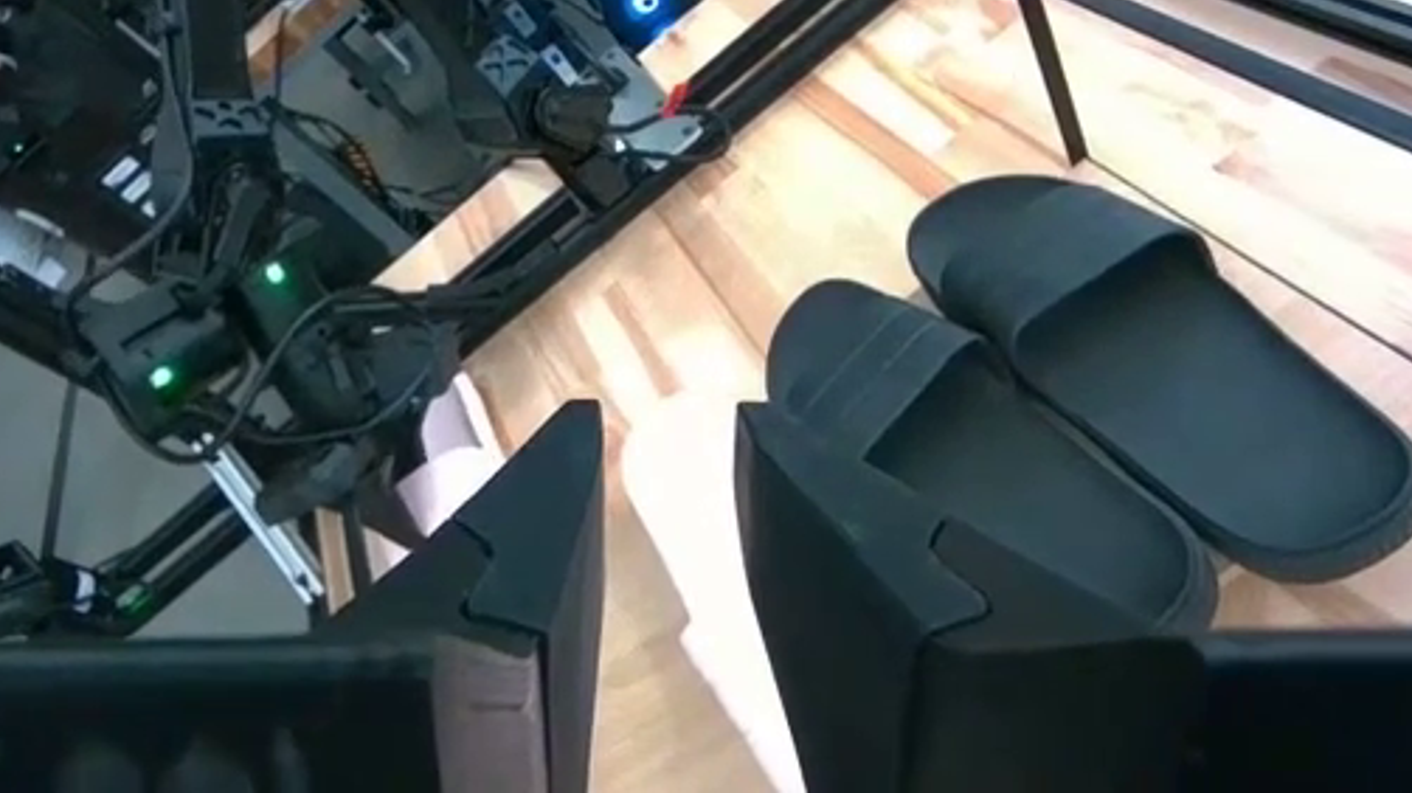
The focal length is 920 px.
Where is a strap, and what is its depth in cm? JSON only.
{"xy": [1078, 231], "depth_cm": 39.9}
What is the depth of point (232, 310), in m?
0.51
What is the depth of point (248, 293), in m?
0.50
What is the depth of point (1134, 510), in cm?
34.2
